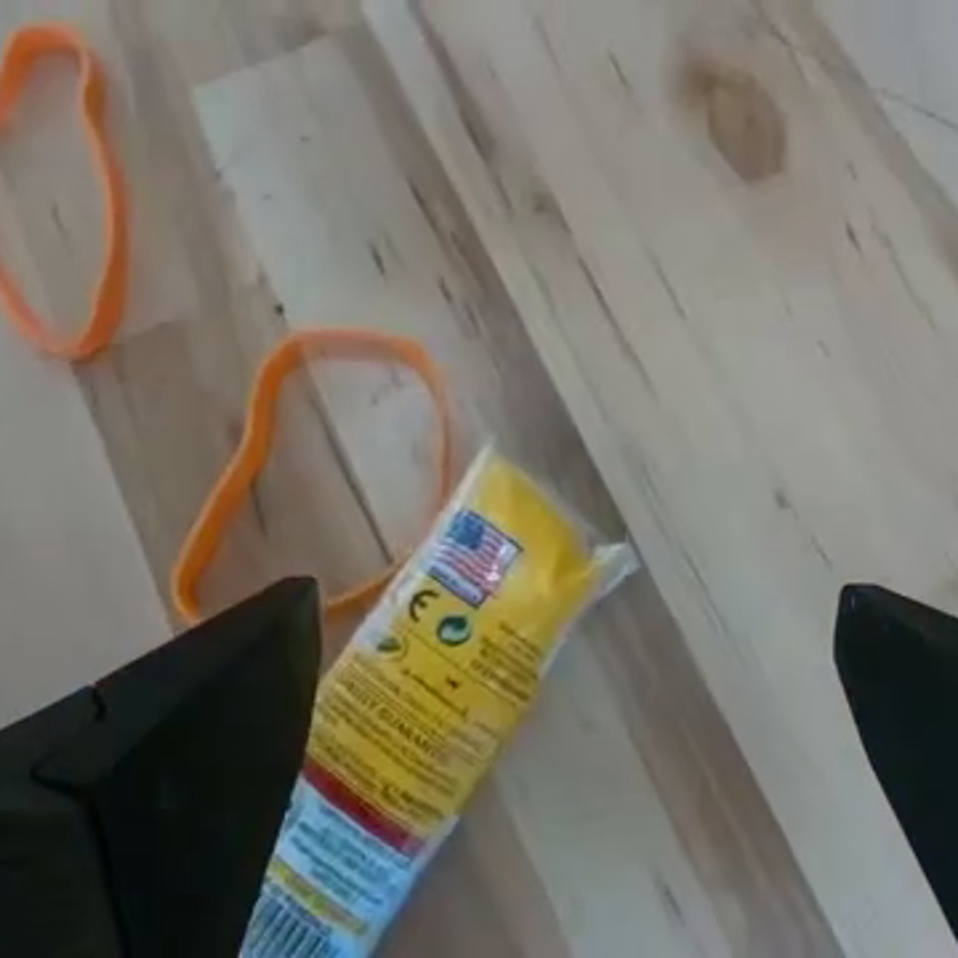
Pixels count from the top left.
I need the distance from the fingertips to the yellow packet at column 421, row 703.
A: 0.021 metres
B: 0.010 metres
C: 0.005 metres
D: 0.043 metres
D
